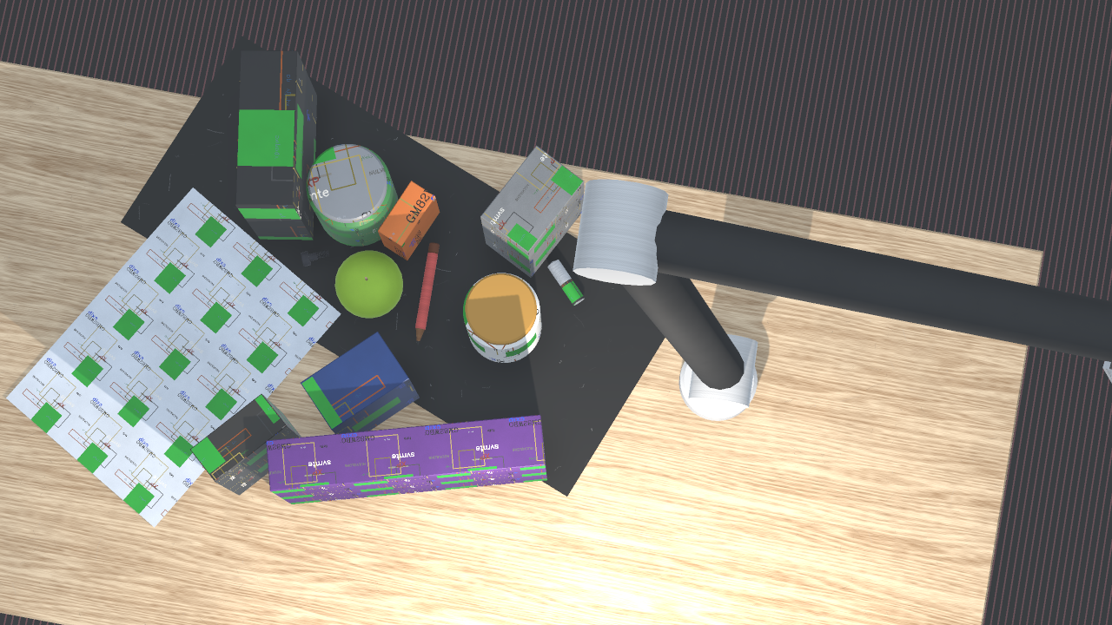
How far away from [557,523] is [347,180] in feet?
1.390

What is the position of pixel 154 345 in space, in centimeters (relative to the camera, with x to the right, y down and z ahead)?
(-42.5, 3.4, 273.2)

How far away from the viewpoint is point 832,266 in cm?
192.9

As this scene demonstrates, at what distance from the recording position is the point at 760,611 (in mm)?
2690

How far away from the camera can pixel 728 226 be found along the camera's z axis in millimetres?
1918

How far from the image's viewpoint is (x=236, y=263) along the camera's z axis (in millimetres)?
2743

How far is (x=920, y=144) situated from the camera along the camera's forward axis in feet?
11.697

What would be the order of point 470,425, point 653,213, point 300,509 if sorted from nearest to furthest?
point 653,213 < point 470,425 < point 300,509

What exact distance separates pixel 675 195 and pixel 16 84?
2.354 feet

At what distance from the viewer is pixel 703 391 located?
2.585m

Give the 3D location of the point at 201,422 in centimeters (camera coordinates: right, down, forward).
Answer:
(-37.3, 11.6, 272.0)

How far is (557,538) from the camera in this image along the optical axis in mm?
2702

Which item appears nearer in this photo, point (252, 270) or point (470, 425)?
point (470, 425)

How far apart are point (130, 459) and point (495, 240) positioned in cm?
45.0

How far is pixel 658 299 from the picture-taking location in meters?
2.065

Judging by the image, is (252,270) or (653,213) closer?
(653,213)

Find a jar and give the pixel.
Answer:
[351, 194]

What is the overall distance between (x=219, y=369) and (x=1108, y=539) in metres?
1.359
